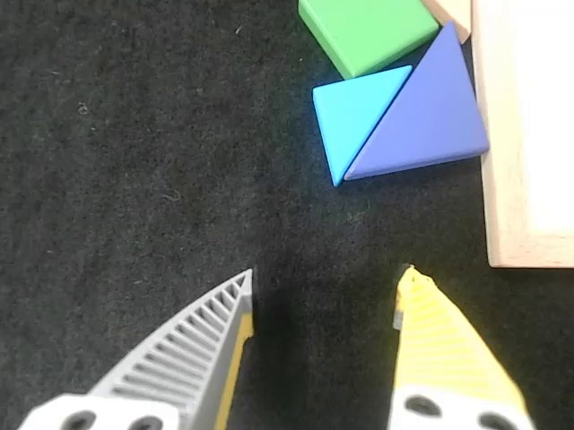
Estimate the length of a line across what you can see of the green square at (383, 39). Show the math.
Physical span ≈ 3.9 cm
Opposite edges: (317, 39), (430, 39)
Span in pixels = 430 - 317 = 113 px
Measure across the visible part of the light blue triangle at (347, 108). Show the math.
Physical span ≈ 2.4 cm
Opposite edges: (314, 87), (374, 126)
Span in pixels = √((374 - 314)² + (126 - 87)²) = 72 px
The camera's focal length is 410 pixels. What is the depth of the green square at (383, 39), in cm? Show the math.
Depth = focal length × physical span / span in pixels = 410 × 3.9 / 113 = 14.2 cm
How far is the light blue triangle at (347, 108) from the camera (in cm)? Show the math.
Depth = focal length × physical span / span in pixels = 410 × 2.4 / 72 = 13.7 cm
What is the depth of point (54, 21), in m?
0.15
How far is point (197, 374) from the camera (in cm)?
8.5
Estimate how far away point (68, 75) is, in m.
0.15
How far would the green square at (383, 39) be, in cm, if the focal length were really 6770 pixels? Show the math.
Depth = focal length × physical span / span in pixels = 6770 × 3.9 / 113 = 233.7 cm
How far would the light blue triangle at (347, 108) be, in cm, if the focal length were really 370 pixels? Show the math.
Depth = focal length × physical span / span in pixels = 370 × 2.4 / 72 = 12.3 cm
